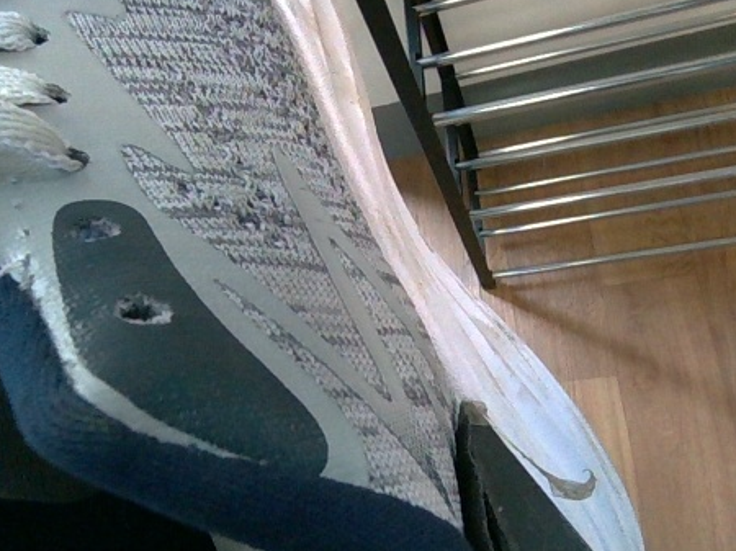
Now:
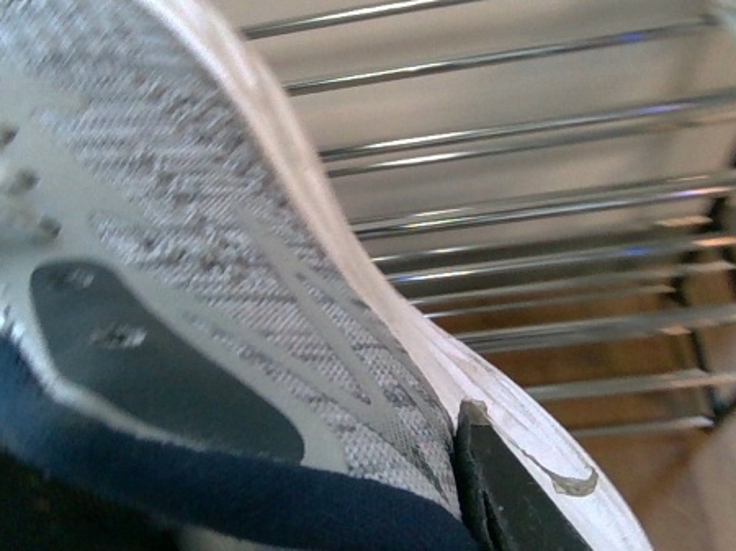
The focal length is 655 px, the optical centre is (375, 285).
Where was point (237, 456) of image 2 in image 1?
on the gripper
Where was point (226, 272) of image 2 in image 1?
moved
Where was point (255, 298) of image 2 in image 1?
moved
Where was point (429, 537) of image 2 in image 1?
on the gripper
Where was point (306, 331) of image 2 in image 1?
moved
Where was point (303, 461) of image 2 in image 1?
on the gripper
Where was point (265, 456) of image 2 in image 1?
on the gripper
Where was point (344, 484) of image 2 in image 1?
on the gripper
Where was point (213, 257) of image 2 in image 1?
moved
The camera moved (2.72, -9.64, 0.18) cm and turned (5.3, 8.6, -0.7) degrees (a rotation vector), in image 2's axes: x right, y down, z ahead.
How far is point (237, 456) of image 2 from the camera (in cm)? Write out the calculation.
In image 1: it moves with the camera, so can't triangulate
Depth ≈ 6.2 cm
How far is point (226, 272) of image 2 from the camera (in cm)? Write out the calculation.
In image 1: it moved, so can't triangulate
Depth ≈ 9.4 cm
